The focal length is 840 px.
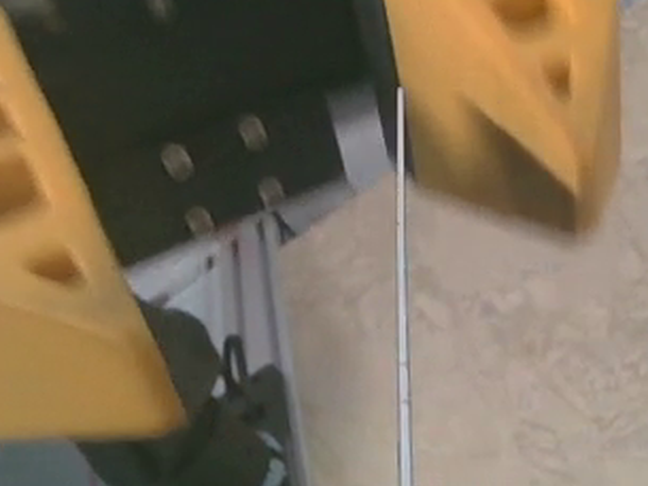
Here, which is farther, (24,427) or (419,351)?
(419,351)

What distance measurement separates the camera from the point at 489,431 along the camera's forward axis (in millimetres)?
448

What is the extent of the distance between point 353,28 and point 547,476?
0.305 meters

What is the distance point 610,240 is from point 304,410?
0.229 meters

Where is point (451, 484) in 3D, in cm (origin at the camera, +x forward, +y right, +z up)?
(44.1, 6.8, -12.9)

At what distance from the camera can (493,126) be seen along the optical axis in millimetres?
122

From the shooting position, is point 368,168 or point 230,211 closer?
point 230,211

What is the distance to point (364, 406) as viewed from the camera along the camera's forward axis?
52.8cm

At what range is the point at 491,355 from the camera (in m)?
0.488

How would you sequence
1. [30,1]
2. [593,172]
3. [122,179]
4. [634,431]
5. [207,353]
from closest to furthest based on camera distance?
[593,172]
[30,1]
[122,179]
[634,431]
[207,353]

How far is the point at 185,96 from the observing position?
160 millimetres

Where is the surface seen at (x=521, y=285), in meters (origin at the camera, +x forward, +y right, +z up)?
(0.513, 0.123, -0.027)

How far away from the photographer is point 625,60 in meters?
0.615

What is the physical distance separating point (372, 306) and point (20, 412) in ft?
1.627

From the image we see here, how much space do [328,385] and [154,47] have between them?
0.434 meters

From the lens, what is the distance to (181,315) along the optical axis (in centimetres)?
47.9

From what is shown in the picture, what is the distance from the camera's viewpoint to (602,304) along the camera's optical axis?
45.9cm

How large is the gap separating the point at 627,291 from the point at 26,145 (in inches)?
16.01

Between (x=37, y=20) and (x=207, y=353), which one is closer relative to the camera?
(x=37, y=20)

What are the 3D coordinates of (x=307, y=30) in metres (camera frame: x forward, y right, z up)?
(0.163, -0.003, 0.041)

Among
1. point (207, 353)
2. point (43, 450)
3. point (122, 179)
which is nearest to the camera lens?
point (122, 179)

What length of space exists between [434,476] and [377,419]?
71 mm

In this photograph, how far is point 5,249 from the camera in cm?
9.7
